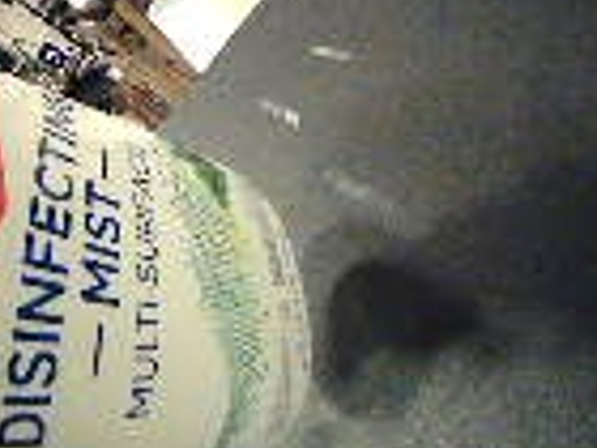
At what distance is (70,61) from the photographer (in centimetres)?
252.4

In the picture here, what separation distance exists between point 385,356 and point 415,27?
0.221m

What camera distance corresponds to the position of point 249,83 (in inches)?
11.01

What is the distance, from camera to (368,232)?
18.5 cm

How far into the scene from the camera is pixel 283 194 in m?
0.219

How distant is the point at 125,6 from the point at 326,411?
3.271 ft

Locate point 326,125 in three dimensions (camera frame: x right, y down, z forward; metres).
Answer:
(0.021, -0.068, 0.223)

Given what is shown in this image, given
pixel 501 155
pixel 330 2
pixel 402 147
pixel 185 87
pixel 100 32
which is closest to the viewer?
pixel 501 155

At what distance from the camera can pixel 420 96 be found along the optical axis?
0.647ft

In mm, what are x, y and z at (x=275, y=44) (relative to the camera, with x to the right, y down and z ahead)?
(-16, -172, 282)

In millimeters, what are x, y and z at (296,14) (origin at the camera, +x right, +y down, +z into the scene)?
(8, -208, 285)

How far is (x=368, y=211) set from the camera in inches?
7.44

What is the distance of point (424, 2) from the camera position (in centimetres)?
21.9

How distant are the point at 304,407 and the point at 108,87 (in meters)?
2.704

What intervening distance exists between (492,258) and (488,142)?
0.063m

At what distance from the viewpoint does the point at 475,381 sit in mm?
135

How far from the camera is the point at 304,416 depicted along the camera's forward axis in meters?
0.161

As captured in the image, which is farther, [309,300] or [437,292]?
[309,300]

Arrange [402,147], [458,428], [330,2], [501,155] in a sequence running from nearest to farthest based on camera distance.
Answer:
[458,428]
[501,155]
[402,147]
[330,2]

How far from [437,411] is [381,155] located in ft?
0.464

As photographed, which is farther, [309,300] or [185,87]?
[185,87]

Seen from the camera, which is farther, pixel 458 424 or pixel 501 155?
pixel 501 155

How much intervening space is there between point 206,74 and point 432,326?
1.046ft
